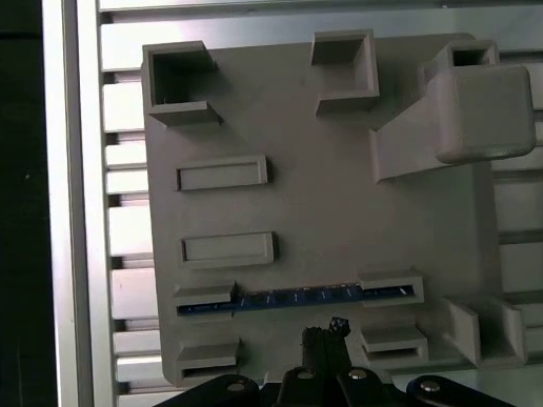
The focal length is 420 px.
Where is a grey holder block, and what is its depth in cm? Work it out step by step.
Position in the image: (486, 329)
Endpoints: (445, 334), (524, 331)
Size in pixels = sqrt((524 - 445)^2 + (334 - 331)^2) = 79 px
Actual size ≈ 4.5 cm
Depth = focal length * actual size / size in pixels = 420 * 4.5 / 79 = 23.9 cm
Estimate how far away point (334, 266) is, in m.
0.260
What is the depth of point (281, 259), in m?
0.259
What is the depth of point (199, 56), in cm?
23.5
